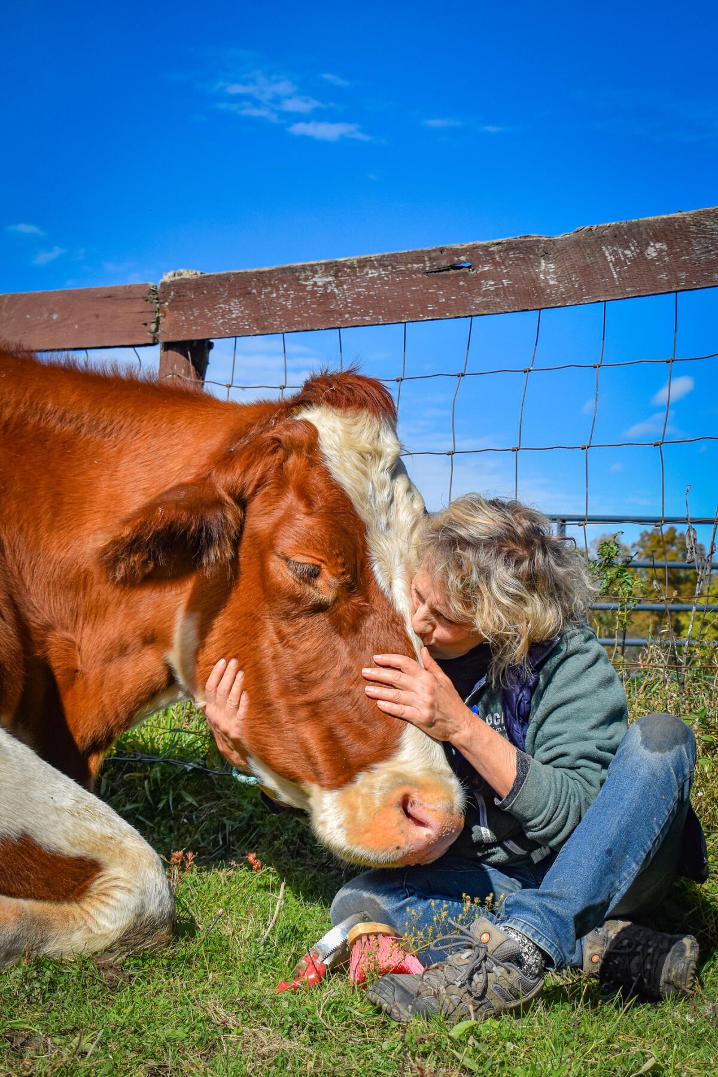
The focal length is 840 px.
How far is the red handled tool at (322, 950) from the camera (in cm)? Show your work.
Edge pixels: (281, 991), (365, 913)
Physical size across the view ≈ 37.5 cm
Size in pixels = √((365 − 281)² + (991 − 913)²) = 115 px
Depth = focal length × physical size ÷ size in pixels = 840 × 37.5 ÷ 115 = 273.9 cm
